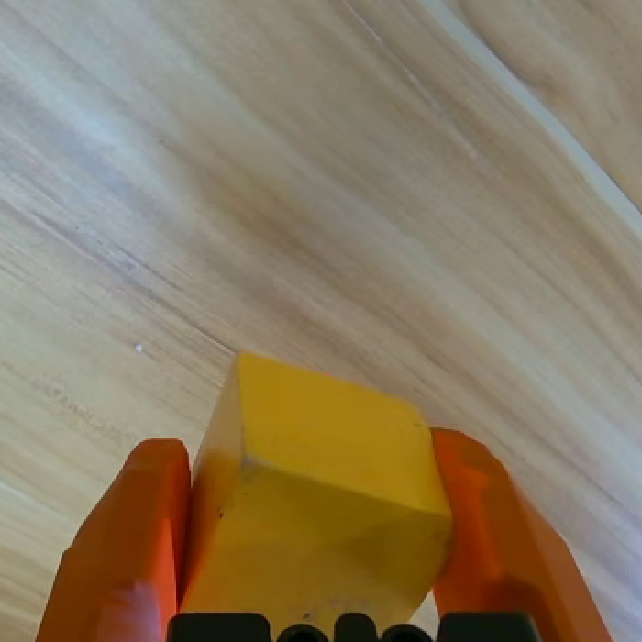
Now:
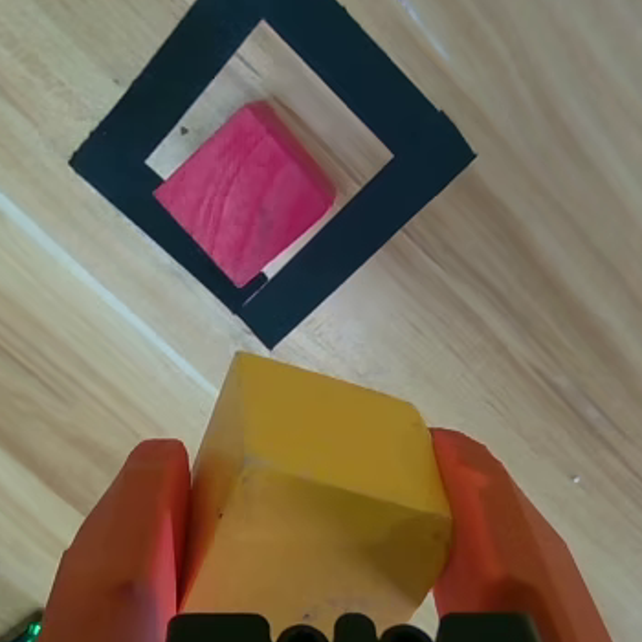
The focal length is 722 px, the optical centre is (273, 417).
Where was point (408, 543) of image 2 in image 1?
moved
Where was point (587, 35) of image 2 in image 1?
out of view
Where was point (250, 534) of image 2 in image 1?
moved
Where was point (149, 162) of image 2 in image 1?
out of view
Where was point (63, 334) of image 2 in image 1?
out of view
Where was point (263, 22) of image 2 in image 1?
out of view
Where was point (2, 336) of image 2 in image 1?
out of view
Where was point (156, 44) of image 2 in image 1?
out of view
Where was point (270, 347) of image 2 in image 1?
out of view
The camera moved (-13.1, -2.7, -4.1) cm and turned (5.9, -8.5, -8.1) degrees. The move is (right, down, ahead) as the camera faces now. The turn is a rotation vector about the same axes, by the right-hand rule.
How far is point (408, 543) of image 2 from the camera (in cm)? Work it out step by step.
Same point in image 1: it moved, so can't triangulate
Depth ≈ 12.2 cm
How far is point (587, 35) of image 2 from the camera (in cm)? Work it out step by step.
Same point in image 1: out of view, so can't triangulate
Depth ≈ 22.6 cm
